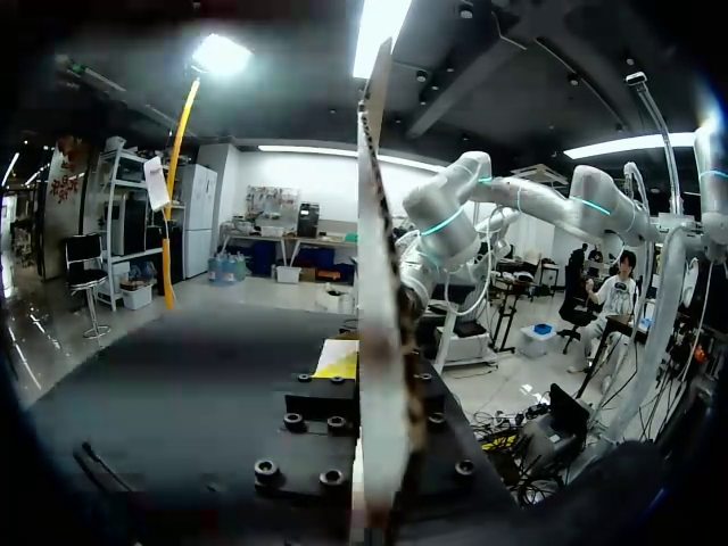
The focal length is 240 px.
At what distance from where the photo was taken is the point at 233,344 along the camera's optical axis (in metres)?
0.425

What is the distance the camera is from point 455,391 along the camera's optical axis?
1439mm

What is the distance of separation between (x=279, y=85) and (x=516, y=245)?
6.405 meters

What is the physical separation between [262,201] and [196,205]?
1590 mm

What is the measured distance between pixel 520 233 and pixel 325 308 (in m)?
5.651

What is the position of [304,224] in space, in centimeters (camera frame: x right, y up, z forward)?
(-113.8, 78.4, 430.1)

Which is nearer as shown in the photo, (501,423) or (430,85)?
(501,423)

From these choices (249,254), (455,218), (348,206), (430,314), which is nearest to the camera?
(455,218)

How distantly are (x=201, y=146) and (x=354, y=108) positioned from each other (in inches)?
127.67

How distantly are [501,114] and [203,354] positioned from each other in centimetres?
457.7

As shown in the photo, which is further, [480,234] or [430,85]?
[430,85]

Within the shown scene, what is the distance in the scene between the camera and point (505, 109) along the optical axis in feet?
9.097

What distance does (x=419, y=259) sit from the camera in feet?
1.602

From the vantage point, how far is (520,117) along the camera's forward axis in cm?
284.0

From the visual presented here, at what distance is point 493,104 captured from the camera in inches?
108.02

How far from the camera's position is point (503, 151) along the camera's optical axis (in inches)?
175.37

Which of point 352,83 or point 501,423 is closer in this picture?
point 501,423

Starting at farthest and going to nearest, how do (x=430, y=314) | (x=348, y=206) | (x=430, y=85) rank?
1. (x=348, y=206)
2. (x=430, y=85)
3. (x=430, y=314)

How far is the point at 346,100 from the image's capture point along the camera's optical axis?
3383 millimetres

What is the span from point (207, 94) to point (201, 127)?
1368 mm

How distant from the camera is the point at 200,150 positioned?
3.707 metres

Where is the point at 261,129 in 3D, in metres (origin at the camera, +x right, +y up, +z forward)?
(-2.177, 2.867, 4.059)

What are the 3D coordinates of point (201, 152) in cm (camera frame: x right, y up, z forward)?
(-340.1, 236.7, 371.8)
